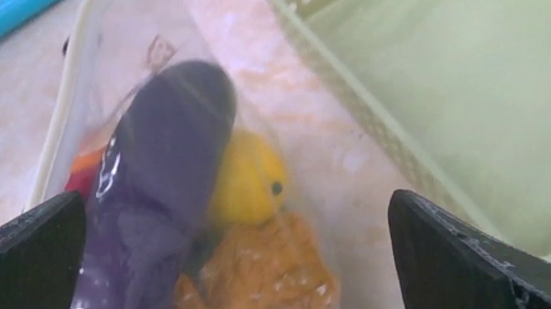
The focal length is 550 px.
- How far are the tips of the gripper jaws from the purple eggplant, in centimetres? Use a full sentence.
- The gap between the jaw tips and the purple eggplant is about 7.0 cm.
- what's the side-to-side gap from the fingers to the basket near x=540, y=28
Report lengths in centimetres. Use a full sentence.
- Seen from the wrist camera, the basket is offset from the fingertips by 20.7 cm right.
- What's the remaining forward stroke to the basket, in centimetres? Use a full sentence.
- Moving straight along its axis, the tool tip reaches the level of the basket after 21.9 cm.
